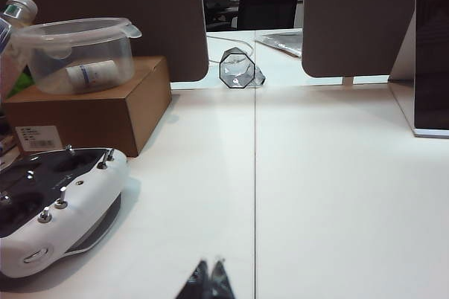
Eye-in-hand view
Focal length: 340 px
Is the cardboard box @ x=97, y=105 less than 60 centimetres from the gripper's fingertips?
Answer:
Yes.
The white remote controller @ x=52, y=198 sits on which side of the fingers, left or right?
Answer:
Left, judging by the image.
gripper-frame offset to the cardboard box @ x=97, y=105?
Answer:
It's 18.7 centimetres left, 9.8 centimetres down and 34.7 centimetres forward in the gripper's frame.
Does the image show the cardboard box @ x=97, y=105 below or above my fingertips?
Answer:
The cardboard box @ x=97, y=105 appears above the fingertips in the image.
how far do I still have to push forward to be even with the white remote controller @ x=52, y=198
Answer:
Around 17.8 centimetres forward.
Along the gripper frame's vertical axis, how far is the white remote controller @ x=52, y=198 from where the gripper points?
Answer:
You'd move 11.7 centimetres down.
